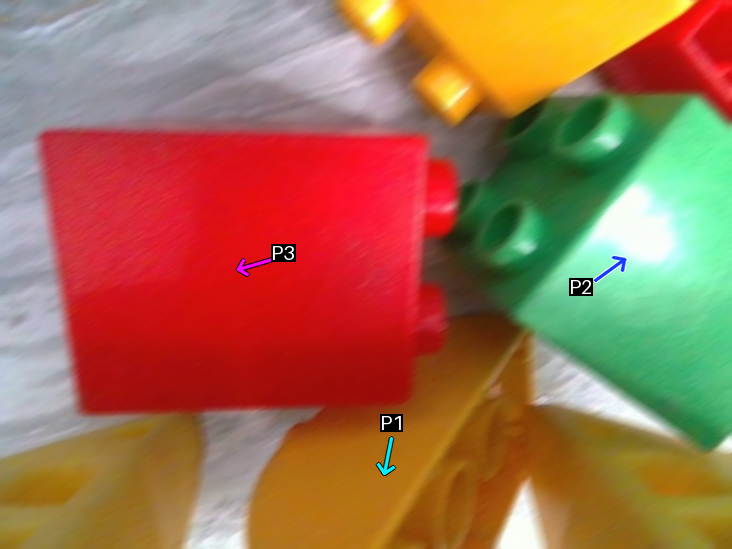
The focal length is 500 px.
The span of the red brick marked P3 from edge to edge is 1.5in.
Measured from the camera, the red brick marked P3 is 2.1in away.
